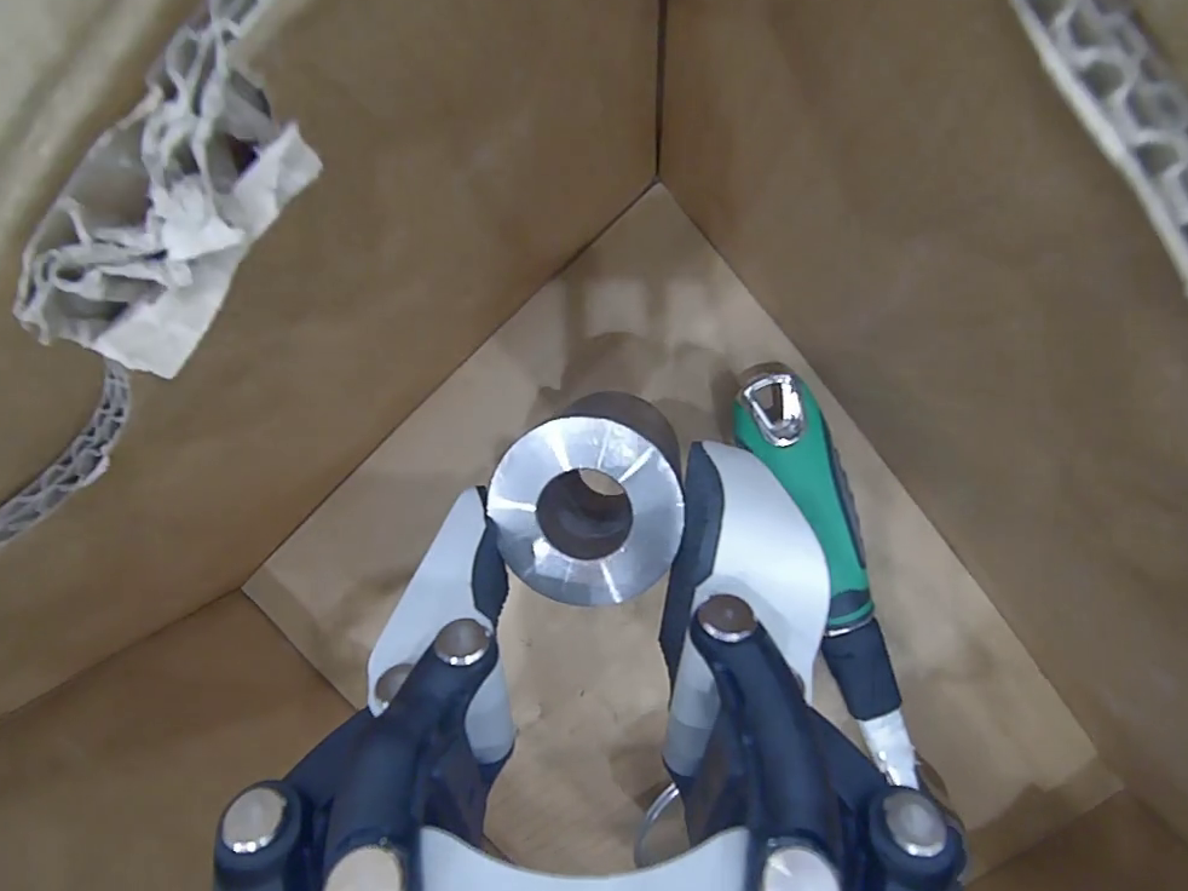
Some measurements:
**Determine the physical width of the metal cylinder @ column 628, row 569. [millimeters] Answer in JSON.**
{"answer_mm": 37}

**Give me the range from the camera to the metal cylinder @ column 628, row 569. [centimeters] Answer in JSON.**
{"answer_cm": 11.1}

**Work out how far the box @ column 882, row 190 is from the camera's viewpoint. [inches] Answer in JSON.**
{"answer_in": 3.3}

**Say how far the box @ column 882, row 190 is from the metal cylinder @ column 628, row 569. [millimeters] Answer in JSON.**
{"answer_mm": 76}

